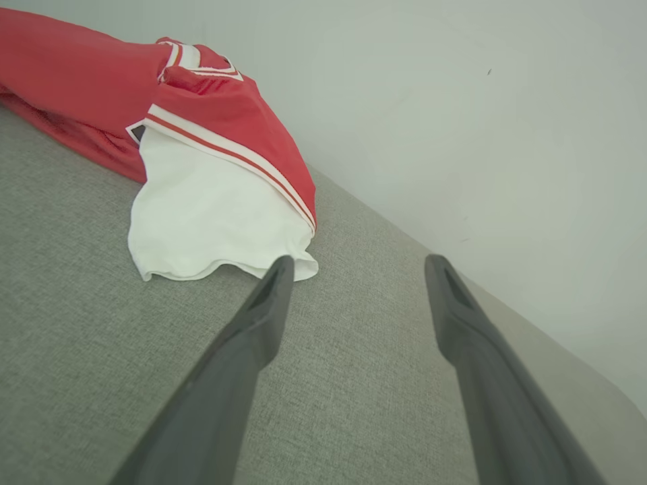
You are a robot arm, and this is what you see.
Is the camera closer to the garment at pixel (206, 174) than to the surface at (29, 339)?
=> No
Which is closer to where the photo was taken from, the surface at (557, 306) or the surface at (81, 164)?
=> The surface at (81, 164) is in front.
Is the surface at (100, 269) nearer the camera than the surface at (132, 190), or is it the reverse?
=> That would be the surface at (100, 269).
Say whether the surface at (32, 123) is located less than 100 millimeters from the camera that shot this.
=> No
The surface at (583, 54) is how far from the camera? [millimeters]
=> It's roughly 461 millimeters from the lens.
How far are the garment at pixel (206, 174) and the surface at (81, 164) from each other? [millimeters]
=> About 83 millimeters, straight-line.
